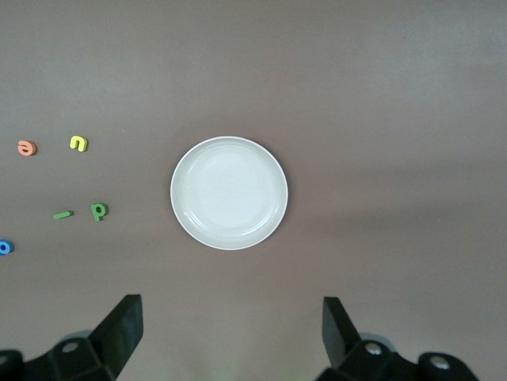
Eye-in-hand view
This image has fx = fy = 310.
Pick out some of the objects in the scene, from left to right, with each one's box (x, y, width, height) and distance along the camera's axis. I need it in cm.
- blue plastic letter: [0, 240, 14, 16], 56.3 cm
- white plate: [170, 137, 118, 113], 53.6 cm

